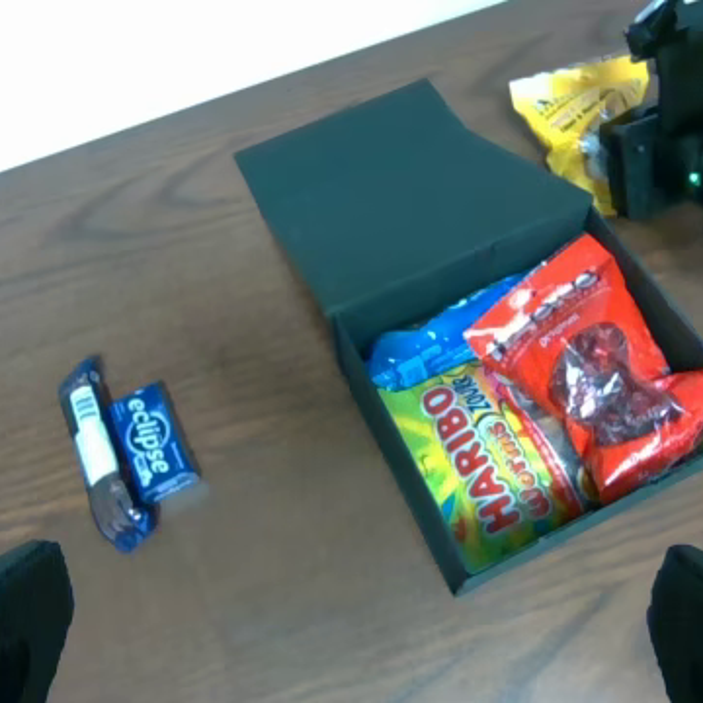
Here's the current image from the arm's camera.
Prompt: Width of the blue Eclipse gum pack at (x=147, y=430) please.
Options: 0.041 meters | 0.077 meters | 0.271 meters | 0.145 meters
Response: 0.041 meters

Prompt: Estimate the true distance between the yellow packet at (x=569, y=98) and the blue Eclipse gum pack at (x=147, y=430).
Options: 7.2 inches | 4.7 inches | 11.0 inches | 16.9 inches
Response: 16.9 inches

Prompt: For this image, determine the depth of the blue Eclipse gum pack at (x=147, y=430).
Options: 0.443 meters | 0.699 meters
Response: 0.443 meters

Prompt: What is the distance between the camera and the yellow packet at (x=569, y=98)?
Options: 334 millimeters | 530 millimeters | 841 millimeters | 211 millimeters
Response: 530 millimeters

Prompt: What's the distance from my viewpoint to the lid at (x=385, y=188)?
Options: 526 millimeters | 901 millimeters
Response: 526 millimeters

